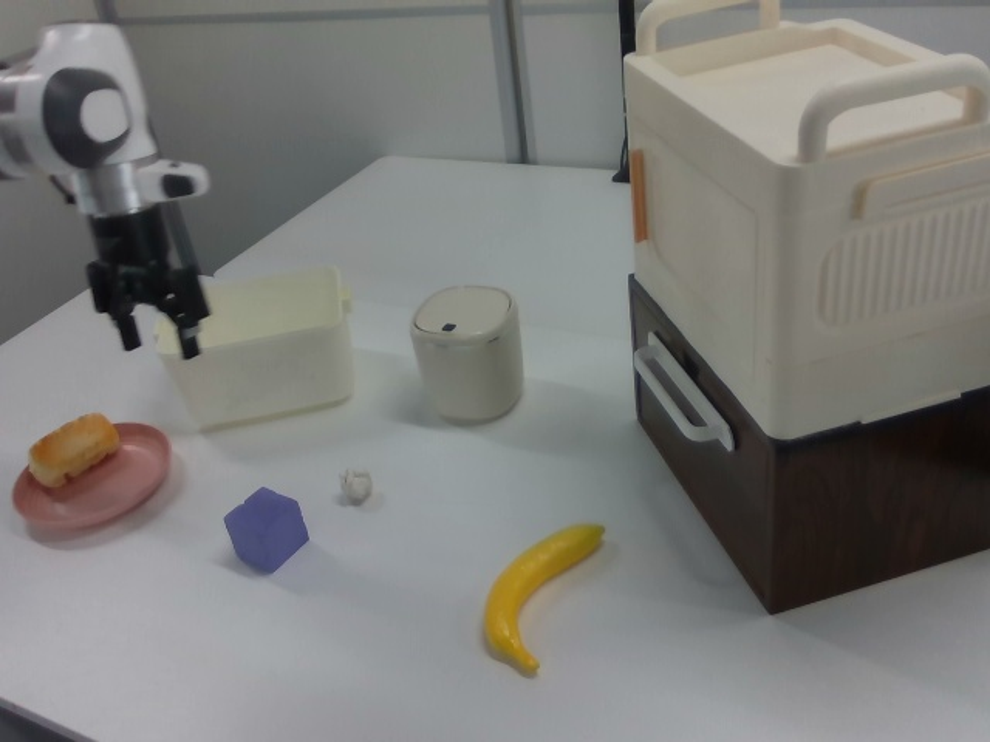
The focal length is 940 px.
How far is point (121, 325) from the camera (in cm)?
105.2
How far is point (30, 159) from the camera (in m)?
0.837
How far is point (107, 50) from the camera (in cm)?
89.6
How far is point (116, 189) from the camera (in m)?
0.935
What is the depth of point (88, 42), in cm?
88.0
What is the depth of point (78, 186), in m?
0.940
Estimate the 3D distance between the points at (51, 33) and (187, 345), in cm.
33.1
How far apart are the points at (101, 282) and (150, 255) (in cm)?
10.1
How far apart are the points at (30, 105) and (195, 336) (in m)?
0.292
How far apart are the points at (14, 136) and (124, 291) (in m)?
0.226
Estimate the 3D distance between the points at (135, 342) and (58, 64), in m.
0.334
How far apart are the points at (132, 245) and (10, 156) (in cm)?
15.5
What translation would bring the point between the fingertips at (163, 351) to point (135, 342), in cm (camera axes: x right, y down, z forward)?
-3.8, -1.1, 1.9
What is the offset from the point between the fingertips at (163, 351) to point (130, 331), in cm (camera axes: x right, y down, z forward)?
-4.1, -2.3, 1.1
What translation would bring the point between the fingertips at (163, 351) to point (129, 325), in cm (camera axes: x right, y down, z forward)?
-4.1, -3.0, 0.8
